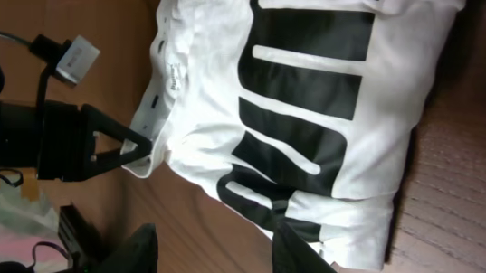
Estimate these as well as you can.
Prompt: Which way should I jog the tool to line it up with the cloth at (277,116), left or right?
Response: right

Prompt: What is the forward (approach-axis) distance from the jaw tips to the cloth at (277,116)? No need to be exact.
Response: about 86 millimetres

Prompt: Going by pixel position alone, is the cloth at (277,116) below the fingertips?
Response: no

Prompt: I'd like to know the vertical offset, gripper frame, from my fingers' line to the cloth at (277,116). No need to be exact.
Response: up 13 millimetres

